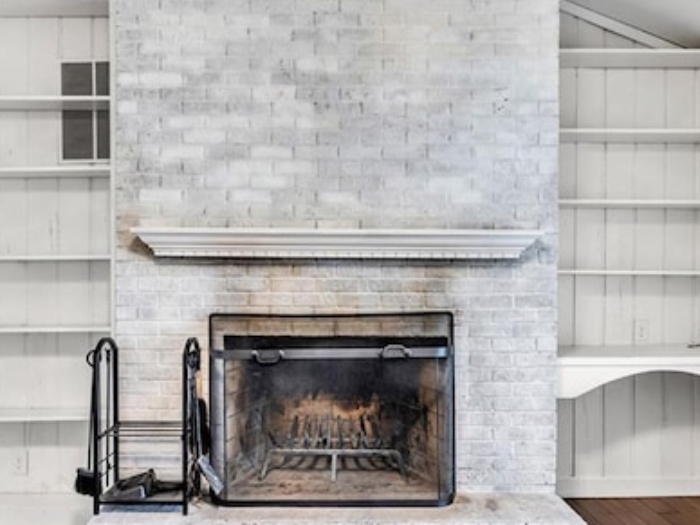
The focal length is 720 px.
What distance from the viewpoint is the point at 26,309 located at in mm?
3521

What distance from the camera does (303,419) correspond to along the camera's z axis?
3116mm

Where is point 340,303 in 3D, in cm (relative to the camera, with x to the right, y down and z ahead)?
(-4, 18, 312)

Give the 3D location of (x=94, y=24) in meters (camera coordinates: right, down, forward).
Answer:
(-1.25, -1.16, 3.53)

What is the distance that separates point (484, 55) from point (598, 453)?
7.11ft

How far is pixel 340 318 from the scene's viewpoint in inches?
122

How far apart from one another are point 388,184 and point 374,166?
10 centimetres

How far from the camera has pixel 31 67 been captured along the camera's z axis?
3529mm

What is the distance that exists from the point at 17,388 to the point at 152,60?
174 centimetres

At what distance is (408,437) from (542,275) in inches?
36.1

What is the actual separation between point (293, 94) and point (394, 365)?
1.24m

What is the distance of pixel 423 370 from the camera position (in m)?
3.10

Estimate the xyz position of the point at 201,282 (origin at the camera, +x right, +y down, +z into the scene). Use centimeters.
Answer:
(-64, 9, 309)

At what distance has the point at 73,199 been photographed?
139 inches

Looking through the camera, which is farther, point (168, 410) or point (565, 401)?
point (565, 401)

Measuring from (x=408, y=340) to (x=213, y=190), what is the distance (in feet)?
3.44

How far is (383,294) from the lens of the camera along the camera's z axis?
10.3 ft

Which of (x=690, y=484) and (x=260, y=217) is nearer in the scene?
(x=260, y=217)

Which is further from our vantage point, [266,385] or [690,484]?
[690,484]

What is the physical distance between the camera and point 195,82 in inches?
122

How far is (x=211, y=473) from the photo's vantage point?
2.93m
